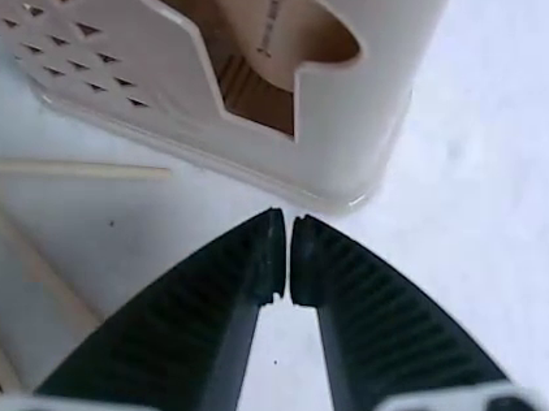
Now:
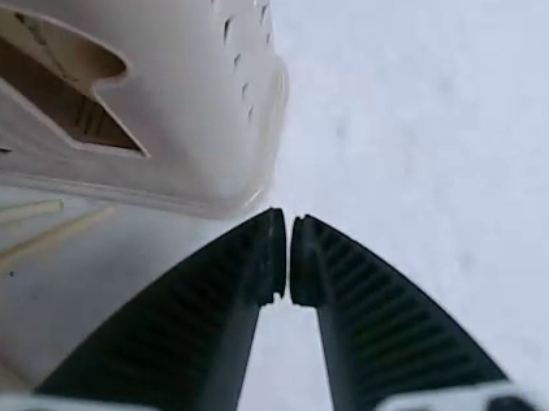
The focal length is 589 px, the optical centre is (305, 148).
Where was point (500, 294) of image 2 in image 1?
out of view
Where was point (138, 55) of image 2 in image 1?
[380, 50]
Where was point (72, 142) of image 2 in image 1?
[224, 113]
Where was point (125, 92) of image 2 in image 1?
[331, 80]
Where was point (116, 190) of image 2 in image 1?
[226, 163]
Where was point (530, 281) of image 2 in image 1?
out of view
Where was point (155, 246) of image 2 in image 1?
hidden
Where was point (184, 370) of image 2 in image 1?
on the gripper
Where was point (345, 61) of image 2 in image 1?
[468, 81]
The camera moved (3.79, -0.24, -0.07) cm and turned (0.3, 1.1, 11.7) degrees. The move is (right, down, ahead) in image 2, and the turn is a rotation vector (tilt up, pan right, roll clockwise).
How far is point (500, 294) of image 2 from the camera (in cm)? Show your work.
Match in image 1: out of view, so can't triangulate
Depth by eye ~ 20.5 cm
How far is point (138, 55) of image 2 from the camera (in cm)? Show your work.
Match in image 1: (380, 50)
Lens distortion: small
Without the rotation = (380, 50) rotated by (-0.3, -1.1, -11.7) degrees = (348, 41)
Disparity in x = 348 - 138 = 210 px
Pixels from centre = 348 - 305 = 43 px
Depth = (focal length * move right - pixels from centre * move ahead) / disparity = (589 * 3.79 - 43 * (-0.07)) / 210 = (2232.31 - (-3.01)) / 210 = 2235.32 / 210 = 10.6 cm
